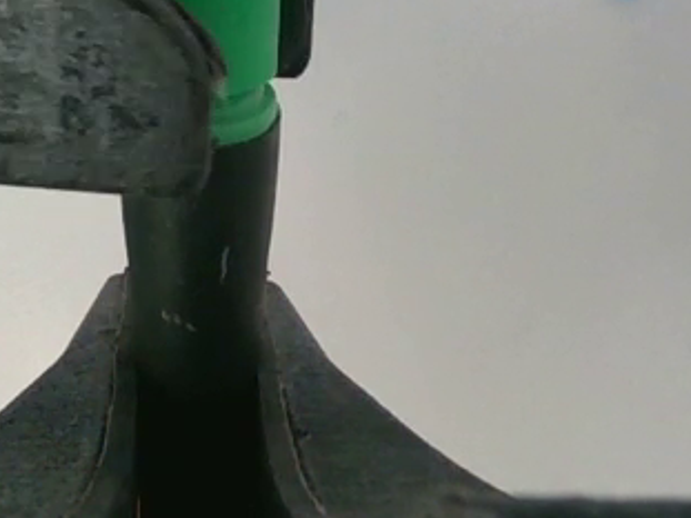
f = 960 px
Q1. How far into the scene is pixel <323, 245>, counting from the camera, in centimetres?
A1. 39.1 cm

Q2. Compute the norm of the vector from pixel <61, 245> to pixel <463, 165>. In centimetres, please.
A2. 18.0 cm

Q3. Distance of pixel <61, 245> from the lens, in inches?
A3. 16.6 in

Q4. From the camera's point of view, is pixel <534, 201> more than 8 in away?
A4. Yep

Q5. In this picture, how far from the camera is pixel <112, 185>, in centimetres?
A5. 7.4 cm

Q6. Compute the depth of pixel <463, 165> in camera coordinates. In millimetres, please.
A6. 389 mm

